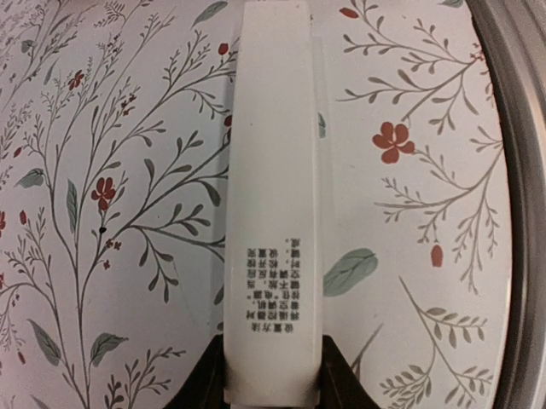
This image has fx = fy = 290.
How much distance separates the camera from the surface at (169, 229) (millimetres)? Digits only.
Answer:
114
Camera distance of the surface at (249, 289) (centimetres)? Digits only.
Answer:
7.9
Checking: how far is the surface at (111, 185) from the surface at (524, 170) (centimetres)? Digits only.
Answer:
19.7
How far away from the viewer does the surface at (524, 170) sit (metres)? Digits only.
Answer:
0.103
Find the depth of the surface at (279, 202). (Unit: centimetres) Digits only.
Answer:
8.4
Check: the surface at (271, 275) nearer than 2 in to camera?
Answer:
Nope
